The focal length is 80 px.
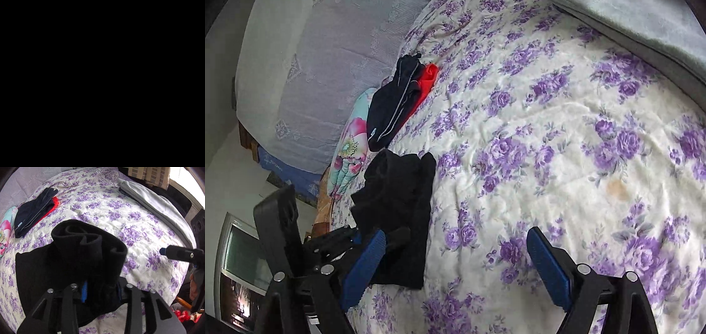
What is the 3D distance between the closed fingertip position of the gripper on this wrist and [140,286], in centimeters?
9.2

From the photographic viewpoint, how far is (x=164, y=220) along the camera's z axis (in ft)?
0.726

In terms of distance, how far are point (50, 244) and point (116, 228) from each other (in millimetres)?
186

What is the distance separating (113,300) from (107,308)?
1.7cm

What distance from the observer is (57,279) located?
0.470ft

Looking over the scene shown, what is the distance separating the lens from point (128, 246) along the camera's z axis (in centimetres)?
18.6

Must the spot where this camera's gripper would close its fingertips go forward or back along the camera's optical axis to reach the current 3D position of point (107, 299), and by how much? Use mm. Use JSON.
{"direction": "back", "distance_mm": 22}

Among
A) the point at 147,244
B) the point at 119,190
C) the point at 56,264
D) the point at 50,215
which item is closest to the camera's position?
the point at 56,264

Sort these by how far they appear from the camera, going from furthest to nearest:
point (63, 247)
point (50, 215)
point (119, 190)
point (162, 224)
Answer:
point (119, 190) > point (50, 215) > point (162, 224) > point (63, 247)

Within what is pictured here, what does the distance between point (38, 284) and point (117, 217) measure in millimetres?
296

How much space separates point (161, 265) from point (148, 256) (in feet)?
0.153

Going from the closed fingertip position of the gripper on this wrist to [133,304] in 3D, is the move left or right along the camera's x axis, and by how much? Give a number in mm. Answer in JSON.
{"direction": "right", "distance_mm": 26}

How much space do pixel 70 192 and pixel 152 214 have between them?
1.534 feet

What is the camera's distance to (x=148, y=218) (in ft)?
0.763

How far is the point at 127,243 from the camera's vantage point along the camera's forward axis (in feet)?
0.622

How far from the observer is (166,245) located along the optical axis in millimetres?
180

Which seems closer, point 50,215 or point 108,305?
point 108,305

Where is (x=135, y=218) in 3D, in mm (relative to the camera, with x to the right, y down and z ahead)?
(116, -110, 233)

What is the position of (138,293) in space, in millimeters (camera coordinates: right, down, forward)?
(36, 41, 62)

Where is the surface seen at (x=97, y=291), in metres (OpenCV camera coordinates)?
(-0.006, 0.060, 0.107)

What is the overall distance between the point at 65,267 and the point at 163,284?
0.775 ft

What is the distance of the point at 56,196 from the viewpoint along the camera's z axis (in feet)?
1.172

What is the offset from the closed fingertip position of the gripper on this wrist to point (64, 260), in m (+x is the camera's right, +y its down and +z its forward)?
(-0.084, -0.014, 0.031)

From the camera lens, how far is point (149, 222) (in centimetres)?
22.5

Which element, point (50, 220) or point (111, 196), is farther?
point (111, 196)

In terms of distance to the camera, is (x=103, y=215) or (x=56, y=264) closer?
(x=56, y=264)

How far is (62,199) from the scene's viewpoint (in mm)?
329
